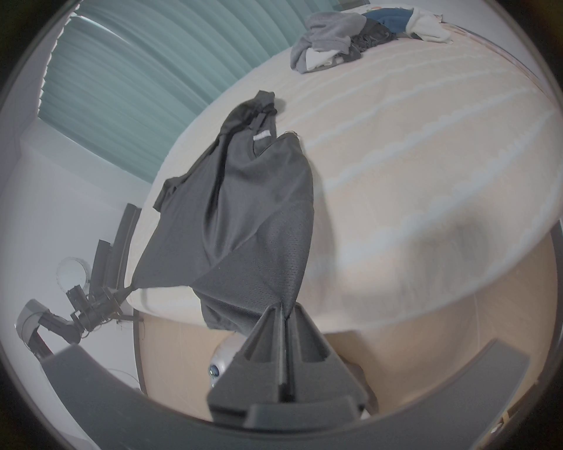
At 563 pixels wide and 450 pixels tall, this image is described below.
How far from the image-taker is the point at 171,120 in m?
1.251

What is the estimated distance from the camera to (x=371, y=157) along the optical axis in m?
0.132

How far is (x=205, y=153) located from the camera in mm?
369

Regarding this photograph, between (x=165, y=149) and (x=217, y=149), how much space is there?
2036 millimetres

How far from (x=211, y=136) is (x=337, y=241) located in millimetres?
524

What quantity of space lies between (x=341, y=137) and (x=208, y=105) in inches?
69.09

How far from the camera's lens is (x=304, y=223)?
0.119 metres

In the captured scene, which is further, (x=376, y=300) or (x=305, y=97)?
(x=305, y=97)

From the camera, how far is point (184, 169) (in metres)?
0.474

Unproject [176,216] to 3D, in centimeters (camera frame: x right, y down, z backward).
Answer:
(-25.1, -2.2, -31.9)

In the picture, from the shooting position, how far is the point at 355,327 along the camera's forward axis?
106 millimetres

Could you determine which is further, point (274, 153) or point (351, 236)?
point (274, 153)

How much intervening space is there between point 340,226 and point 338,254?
0.95 inches

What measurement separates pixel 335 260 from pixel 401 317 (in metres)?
0.075

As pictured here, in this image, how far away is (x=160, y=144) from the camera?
1.473 m

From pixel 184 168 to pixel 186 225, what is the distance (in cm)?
35.2

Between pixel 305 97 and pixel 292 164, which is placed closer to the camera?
pixel 292 164

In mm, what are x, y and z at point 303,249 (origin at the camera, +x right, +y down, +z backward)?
(17, 18, -111)

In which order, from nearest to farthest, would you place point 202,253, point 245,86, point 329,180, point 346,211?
point 346,211
point 329,180
point 202,253
point 245,86

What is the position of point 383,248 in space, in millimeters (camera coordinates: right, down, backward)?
(80, 18, -104)

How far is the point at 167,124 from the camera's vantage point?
127.5 centimetres

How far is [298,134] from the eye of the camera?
0.204 m

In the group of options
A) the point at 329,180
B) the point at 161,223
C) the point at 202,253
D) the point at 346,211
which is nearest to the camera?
the point at 346,211
